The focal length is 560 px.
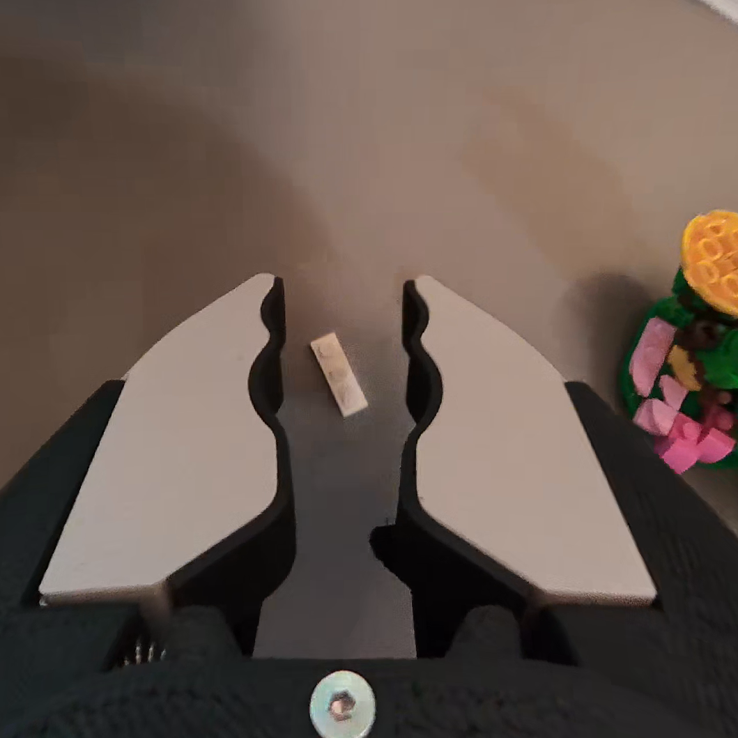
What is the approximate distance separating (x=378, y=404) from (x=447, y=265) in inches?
1.93

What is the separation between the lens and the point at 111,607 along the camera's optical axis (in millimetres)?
64

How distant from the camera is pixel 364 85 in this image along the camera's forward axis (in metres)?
0.178

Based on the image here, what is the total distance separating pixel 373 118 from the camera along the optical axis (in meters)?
0.178

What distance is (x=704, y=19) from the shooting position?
0.635 feet

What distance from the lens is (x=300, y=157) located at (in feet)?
0.571

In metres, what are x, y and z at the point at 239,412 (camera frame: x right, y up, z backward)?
(-0.020, -0.006, -0.088)

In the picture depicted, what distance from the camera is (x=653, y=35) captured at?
19.1 centimetres

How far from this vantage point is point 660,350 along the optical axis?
0.173 metres

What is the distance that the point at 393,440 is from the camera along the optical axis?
0.563 ft

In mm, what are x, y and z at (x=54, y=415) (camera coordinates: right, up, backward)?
(-91, -13, -161)

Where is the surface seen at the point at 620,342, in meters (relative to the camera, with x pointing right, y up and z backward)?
(0.080, 0.010, -0.182)

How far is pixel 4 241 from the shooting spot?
0.530 ft
